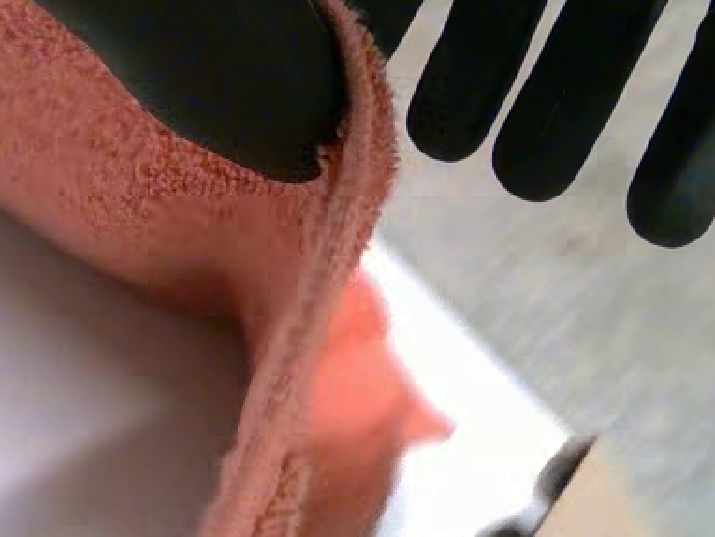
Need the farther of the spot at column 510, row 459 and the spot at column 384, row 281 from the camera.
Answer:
spot at column 384, row 281
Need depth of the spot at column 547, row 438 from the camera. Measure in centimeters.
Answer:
51.8
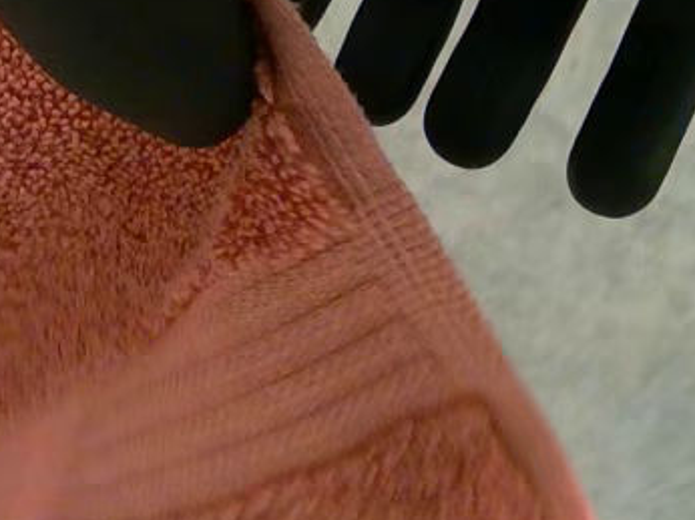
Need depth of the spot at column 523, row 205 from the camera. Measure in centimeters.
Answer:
60.6
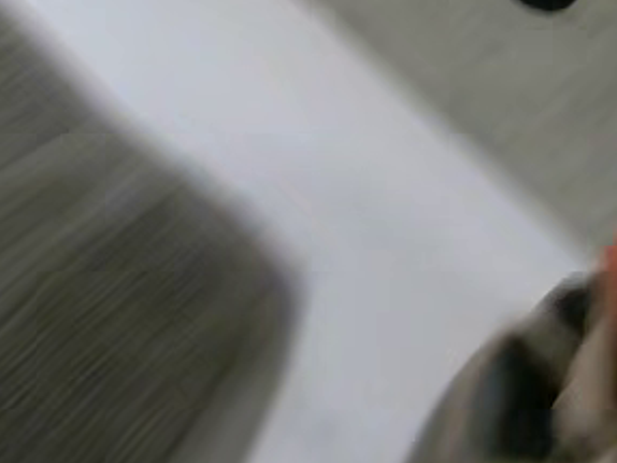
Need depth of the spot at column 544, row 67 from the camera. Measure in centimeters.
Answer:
59.2
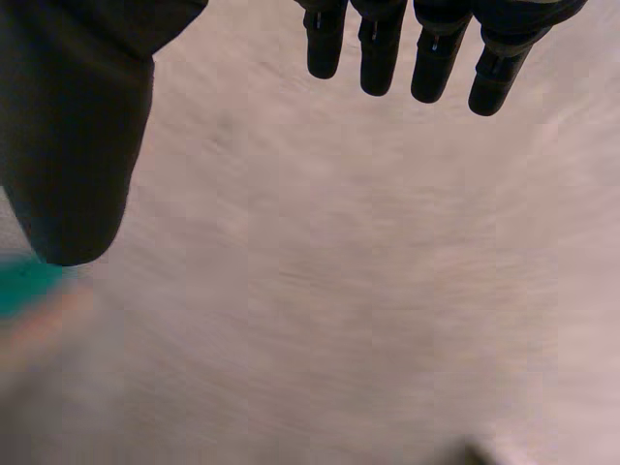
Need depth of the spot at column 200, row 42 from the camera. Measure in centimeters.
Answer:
57.1
